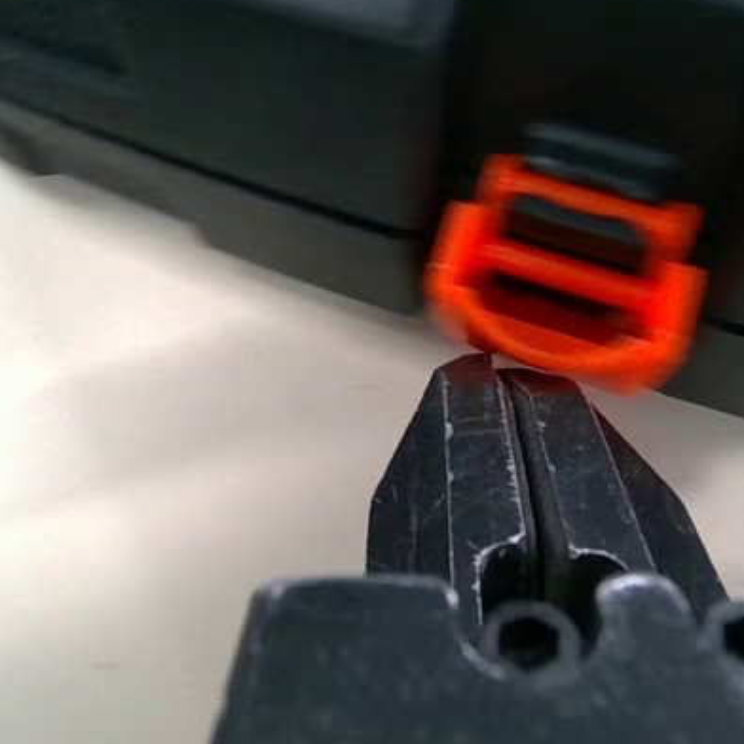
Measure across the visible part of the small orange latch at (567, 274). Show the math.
Actual size ≈ 2.1 cm
Edges: (541, 368), (592, 191)
Size in pixels = √((592 − 541)² + (368 − 191)²) = 184 px
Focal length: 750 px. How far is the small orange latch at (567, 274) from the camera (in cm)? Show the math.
Distance = focal length × actual size ÷ size in pixels = 750 × 2.1 ÷ 184 = 8.6 cm
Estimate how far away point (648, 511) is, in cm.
6.8
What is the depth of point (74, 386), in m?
0.12
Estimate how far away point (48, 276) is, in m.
0.13
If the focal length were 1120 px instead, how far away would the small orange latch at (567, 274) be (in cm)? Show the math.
Distance = focal length × actual size ÷ size in pixels = 1120 × 2.1 ÷ 184 = 12.8 cm
